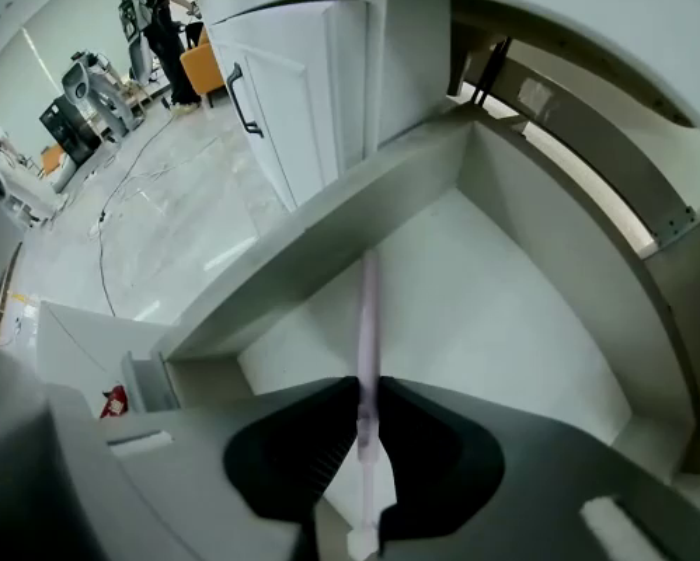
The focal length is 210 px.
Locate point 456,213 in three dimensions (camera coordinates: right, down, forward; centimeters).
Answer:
(7.3, -4.6, 13.1)

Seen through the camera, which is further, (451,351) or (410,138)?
(451,351)

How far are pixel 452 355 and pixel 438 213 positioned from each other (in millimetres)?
94

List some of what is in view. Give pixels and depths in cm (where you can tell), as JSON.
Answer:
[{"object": "white drawer", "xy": [514, 302], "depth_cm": 11.1}, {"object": "thin pale lilac stick", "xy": [369, 317]}]

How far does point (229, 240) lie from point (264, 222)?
15.3 centimetres

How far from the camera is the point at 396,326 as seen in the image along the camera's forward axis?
125 mm

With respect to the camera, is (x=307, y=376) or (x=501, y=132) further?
(x=307, y=376)

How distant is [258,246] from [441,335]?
0.363 feet

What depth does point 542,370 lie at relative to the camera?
0.098 metres

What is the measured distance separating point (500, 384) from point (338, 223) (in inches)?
5.23

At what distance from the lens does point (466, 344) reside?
11.3cm

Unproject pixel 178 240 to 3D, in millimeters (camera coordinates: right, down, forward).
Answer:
(-744, -166, 791)

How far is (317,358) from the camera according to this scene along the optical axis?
13.1 cm

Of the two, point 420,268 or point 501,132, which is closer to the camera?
point 501,132

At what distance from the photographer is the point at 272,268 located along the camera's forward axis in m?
0.096

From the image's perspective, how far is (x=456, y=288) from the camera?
121mm

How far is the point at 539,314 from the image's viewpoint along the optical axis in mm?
105

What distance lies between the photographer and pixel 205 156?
1035 millimetres
